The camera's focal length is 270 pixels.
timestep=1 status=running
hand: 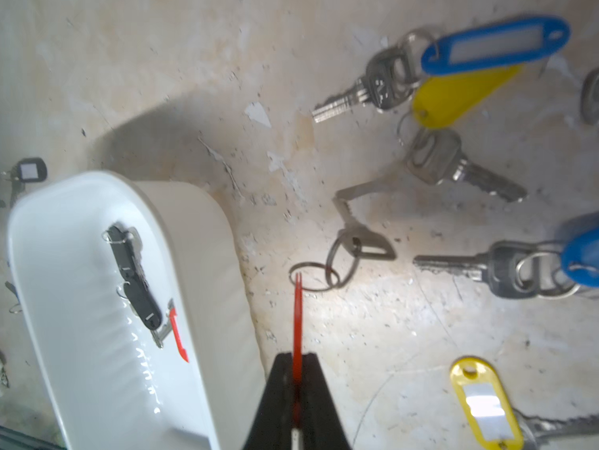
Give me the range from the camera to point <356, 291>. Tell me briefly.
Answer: About 16.1 centimetres.
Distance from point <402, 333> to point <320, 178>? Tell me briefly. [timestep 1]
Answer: They're about 9.5 centimetres apart.
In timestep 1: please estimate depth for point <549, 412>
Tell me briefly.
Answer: 14.0 centimetres or so.
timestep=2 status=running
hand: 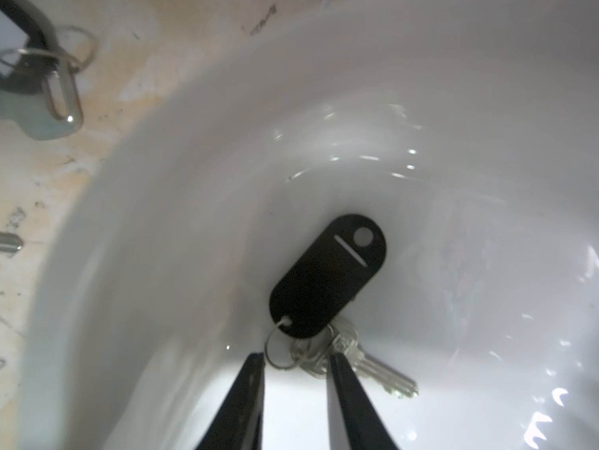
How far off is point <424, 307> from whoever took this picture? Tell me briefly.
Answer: Depth: 10.1 centimetres.
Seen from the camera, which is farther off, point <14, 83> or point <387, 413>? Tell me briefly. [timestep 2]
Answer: Point <387, 413> lies farther out.
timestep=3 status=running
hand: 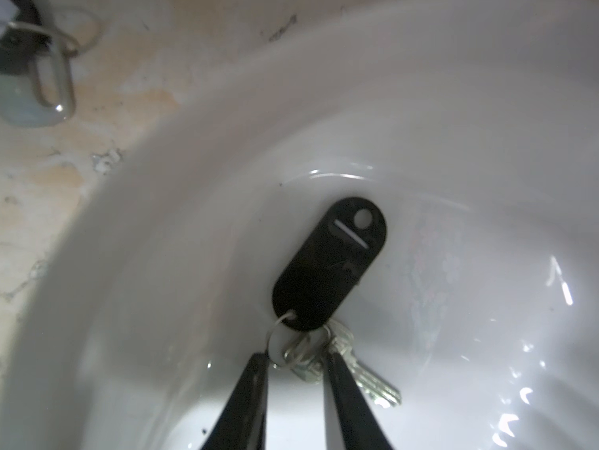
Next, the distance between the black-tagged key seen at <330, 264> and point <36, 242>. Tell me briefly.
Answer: About 9.5 centimetres, straight-line.
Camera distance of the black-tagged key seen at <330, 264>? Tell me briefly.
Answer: That's 9.3 centimetres.
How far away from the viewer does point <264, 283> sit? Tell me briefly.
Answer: 9.3 centimetres or so.
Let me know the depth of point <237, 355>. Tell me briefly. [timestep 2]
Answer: Roughly 10.5 centimetres.
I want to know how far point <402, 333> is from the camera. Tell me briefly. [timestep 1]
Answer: Its depth is about 15.7 centimetres.
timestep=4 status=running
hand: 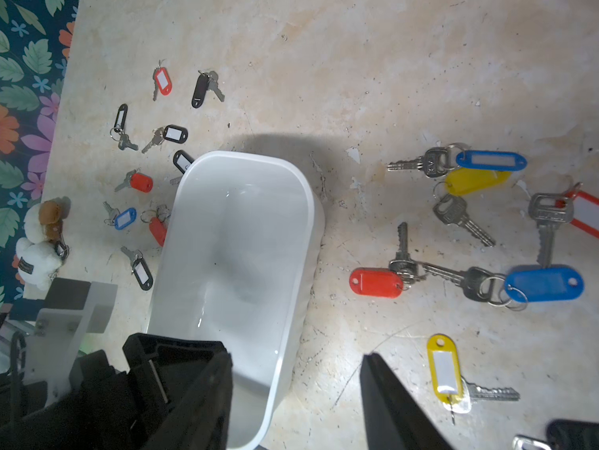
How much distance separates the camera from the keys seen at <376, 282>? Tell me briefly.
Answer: The keys seen at <376, 282> sits about 25.5 centimetres away.
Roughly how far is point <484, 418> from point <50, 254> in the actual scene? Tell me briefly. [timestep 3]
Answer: Close to 16.8 centimetres.
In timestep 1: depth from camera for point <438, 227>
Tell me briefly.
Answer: Roughly 14.0 centimetres.
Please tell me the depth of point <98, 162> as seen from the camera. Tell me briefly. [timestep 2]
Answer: I'd say 8.4 centimetres.
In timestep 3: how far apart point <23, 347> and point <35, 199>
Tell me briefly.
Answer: Just about 4.8 centimetres.
